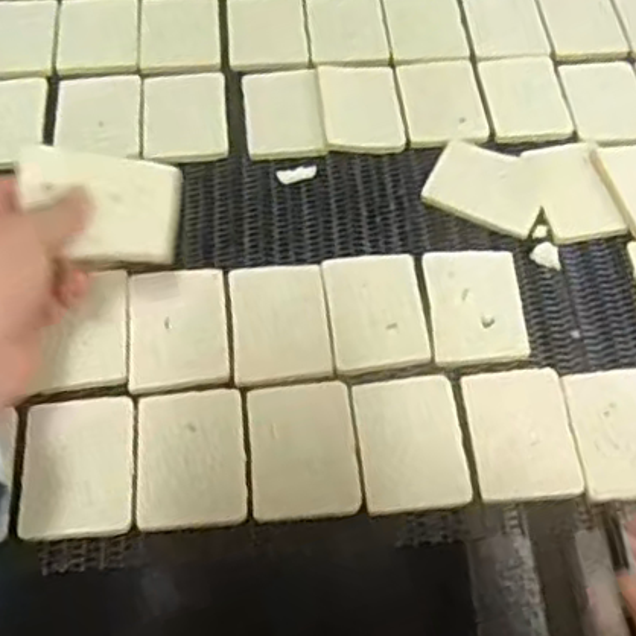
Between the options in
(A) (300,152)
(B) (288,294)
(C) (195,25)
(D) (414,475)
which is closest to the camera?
(D) (414,475)

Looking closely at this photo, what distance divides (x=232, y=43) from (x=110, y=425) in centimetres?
31.7

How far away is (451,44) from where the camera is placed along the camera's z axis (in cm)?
66.9

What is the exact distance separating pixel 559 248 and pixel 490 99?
0.136 metres

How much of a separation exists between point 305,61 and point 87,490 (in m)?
0.350

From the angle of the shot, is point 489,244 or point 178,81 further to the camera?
point 178,81

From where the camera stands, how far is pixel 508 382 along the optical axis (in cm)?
51.4

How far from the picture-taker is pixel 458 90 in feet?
2.113

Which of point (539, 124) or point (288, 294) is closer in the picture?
point (288, 294)

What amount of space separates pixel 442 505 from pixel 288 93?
0.321m

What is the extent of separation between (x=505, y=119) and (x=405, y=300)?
0.569ft

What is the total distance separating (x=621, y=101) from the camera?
0.639m

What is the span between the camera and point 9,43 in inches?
26.36

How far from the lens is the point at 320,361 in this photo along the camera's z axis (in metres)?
0.526

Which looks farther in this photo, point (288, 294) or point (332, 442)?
point (288, 294)

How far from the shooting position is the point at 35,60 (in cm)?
66.1

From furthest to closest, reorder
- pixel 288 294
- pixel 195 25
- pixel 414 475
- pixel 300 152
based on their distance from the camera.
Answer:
pixel 195 25 → pixel 300 152 → pixel 288 294 → pixel 414 475

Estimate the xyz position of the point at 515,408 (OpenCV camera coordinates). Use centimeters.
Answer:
(11.4, 5.2, 50.7)

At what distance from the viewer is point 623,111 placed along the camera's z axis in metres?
0.633

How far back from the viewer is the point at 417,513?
1.582 feet

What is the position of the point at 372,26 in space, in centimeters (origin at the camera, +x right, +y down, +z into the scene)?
(4.1, -22.2, 67.6)

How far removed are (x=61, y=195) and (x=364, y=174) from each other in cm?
22.0

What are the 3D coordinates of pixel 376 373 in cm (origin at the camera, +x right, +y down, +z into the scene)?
(3.5, 3.2, 52.0)
